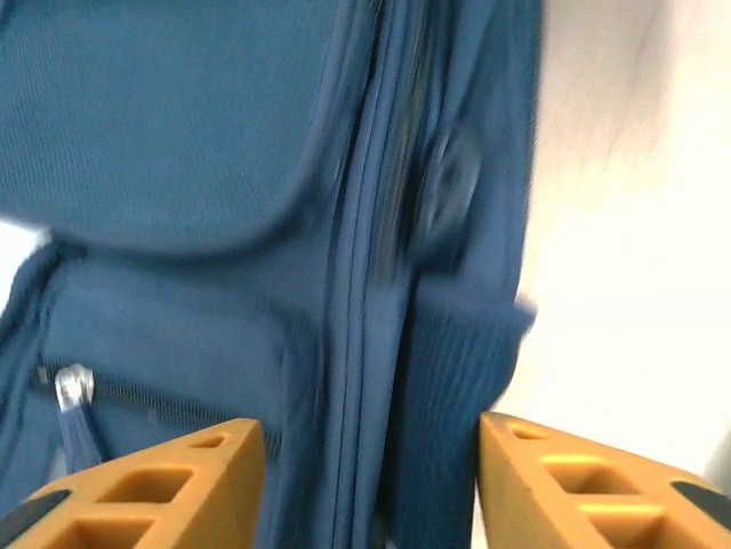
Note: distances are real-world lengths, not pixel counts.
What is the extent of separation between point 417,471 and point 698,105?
0.534 feet

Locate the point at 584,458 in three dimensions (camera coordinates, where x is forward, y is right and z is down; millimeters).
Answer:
(71, 35, 29)

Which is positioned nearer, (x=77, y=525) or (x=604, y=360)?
(x=77, y=525)

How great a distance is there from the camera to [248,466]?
84mm

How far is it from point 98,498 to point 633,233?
6.79 inches

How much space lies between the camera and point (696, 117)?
159 mm

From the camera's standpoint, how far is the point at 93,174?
0.189 metres

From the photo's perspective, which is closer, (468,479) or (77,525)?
(77,525)

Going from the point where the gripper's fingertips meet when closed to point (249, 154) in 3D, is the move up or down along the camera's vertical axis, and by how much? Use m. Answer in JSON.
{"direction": "up", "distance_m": 0.081}

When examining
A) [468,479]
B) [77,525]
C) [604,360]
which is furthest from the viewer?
[604,360]

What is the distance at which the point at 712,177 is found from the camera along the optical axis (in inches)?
6.07

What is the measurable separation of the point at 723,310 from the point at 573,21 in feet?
0.404

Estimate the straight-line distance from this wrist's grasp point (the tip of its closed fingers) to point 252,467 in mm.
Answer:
24

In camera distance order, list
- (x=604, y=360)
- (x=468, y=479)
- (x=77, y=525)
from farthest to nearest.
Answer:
1. (x=604, y=360)
2. (x=468, y=479)
3. (x=77, y=525)

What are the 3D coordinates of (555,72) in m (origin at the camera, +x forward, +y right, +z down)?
(0.179, 0.078, -0.081)

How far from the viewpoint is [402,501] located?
102 mm

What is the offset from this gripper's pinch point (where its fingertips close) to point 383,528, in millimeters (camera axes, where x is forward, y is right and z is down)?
(13, 3, 26)

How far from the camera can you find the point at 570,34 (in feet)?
0.587

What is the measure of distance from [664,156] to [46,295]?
0.257 metres

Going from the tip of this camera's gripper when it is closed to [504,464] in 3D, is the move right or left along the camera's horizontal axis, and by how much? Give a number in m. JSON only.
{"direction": "right", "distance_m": 0.022}

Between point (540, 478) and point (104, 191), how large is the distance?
192mm

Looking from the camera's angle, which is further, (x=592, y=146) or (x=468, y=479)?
(x=592, y=146)

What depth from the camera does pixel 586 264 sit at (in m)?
0.164

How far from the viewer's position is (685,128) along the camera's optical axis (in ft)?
0.524

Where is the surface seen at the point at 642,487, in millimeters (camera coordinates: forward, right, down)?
(62, 39, 30)

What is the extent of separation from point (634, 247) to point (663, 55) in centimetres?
7.4

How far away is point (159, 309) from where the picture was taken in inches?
7.08
